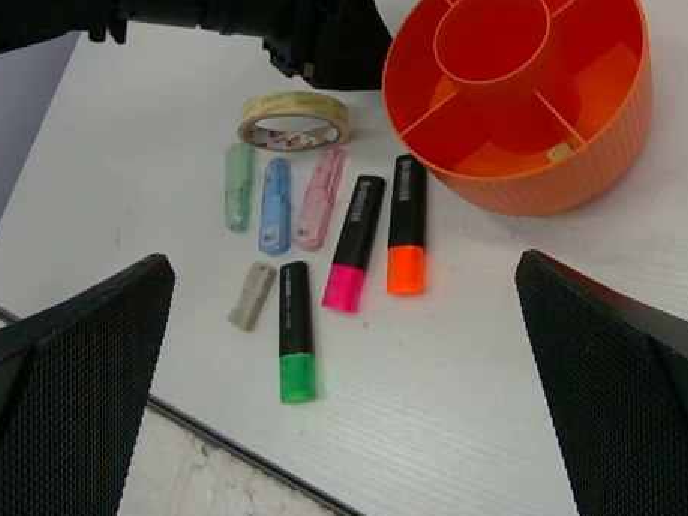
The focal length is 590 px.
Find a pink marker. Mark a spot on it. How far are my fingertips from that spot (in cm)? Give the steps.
Where the fingertips would meet: pixel (345, 247), depth ~ 14.9 cm
Pink marker: pixel (314, 219), depth ~ 47.0 cm
Ahead = object depth - fingertip depth = 47.0 - 14.9 = 32.1 cm
Right of the fingertips ~ -2.8 cm
Down from the fingertips ~ 1.7 cm
Distance = sqrt(ahead**2 + right**2 + down**2) = sqrt(32.1**2 + (-2.8)**2 + 1.7**2) = 32.3 cm
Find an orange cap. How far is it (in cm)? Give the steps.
Position in the image: (406, 260)
Edge pixels: (405, 246), (405, 294)
Span in the image = 294 - 246 = 48 px
Physical span ~ 3.3 cm
Depth = focal length * physical span / span in the image = 590 * 3.3 / 48 = 40.6 cm
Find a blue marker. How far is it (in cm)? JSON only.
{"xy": [276, 192], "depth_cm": 50.3}
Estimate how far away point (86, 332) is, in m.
0.10
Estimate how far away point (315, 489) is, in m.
0.40
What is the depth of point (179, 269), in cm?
55.1
